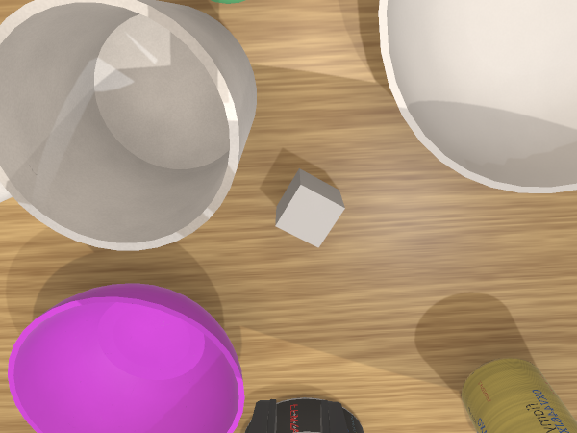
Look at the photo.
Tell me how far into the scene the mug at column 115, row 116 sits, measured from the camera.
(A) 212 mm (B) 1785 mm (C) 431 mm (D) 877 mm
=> A
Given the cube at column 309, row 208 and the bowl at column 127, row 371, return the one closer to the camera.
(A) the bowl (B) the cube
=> B
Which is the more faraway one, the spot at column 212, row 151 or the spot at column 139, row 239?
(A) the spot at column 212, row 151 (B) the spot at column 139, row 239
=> A
